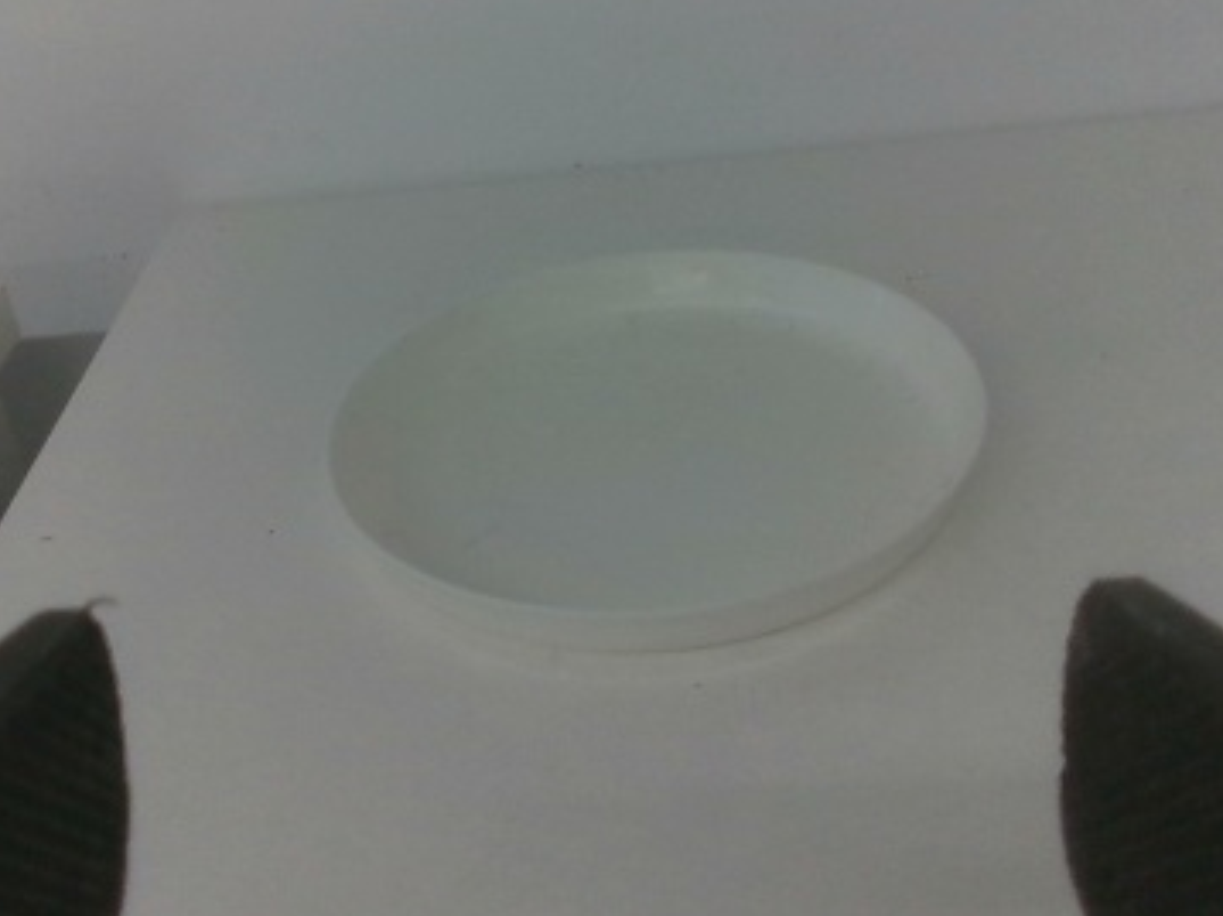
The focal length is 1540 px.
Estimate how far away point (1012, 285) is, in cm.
50.7
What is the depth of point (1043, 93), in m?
0.610
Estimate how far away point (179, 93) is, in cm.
61.7
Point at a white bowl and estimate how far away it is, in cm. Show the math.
Pixel: (654, 452)
Endpoints: (333, 451), (975, 451)
Apparent size = 975 - 333 = 642 px
Real size ≈ 17.9 cm
Depth = focal length · real size / apparent size = 1540 · 17.9 / 642 = 42.9 cm
